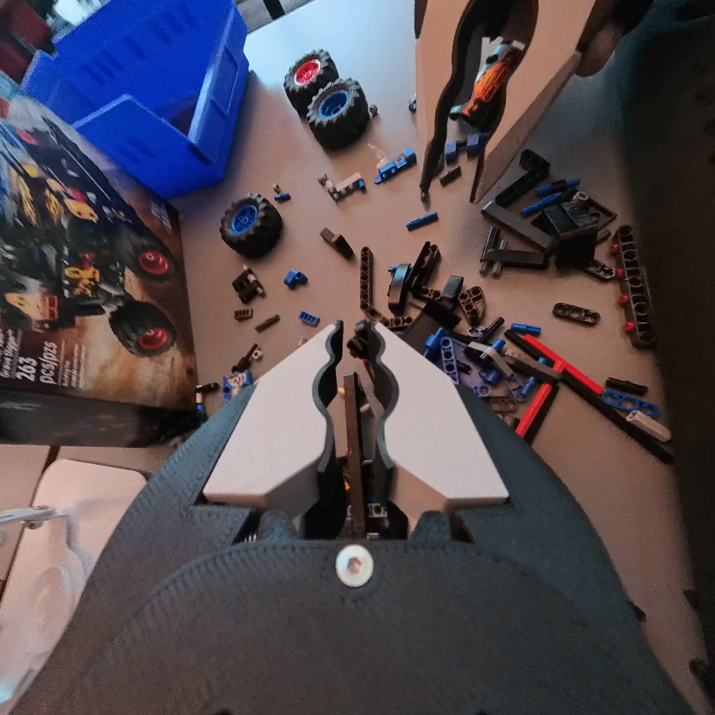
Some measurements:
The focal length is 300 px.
Measured from the camera, the spot at pixel column 222, row 247 is 31.2 centimeters away.
As far as I can tell, the spot at pixel column 477, row 120 is 22.3 centimeters from the camera.
Depth comparison of the spot at pixel column 488, row 272 and the spot at pixel column 169, row 508: the farther is the spot at pixel column 488, row 272.
As the crow flies, the spot at pixel column 19, row 683 to the spot at pixel column 668, row 260 is 54.4 centimeters.
In this photo, of the spot at pixel column 668, row 260 and the spot at pixel column 467, row 146, the more distant one is the spot at pixel column 467, row 146.
